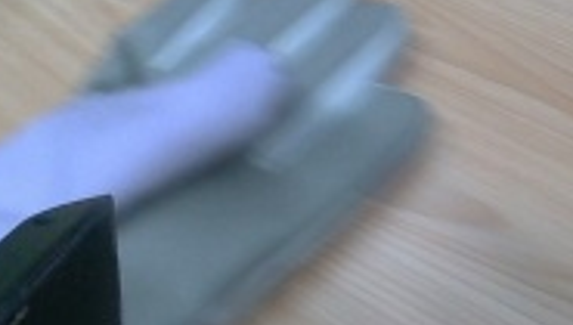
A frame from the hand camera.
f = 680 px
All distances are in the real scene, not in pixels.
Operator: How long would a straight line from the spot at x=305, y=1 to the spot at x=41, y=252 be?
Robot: The distance of the spot at x=305, y=1 from the spot at x=41, y=252 is about 0.192 m.
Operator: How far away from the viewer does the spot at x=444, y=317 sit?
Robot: Measured from the camera, the spot at x=444, y=317 is 0.201 m away.
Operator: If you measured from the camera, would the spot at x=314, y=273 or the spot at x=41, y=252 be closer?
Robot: Of the spot at x=314, y=273 and the spot at x=41, y=252, the camera is closer to the spot at x=41, y=252.
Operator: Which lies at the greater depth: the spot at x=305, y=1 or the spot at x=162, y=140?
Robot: Comparing the spot at x=305, y=1 with the spot at x=162, y=140, the object at greater depth is the spot at x=305, y=1.
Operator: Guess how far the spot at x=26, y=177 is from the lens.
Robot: The distance between the lens and the spot at x=26, y=177 is 0.206 m.
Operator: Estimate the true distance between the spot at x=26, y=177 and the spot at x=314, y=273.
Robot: The straight-line distance between the spot at x=26, y=177 and the spot at x=314, y=273 is 0.093 m.
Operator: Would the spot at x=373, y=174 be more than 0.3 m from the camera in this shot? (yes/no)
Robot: no
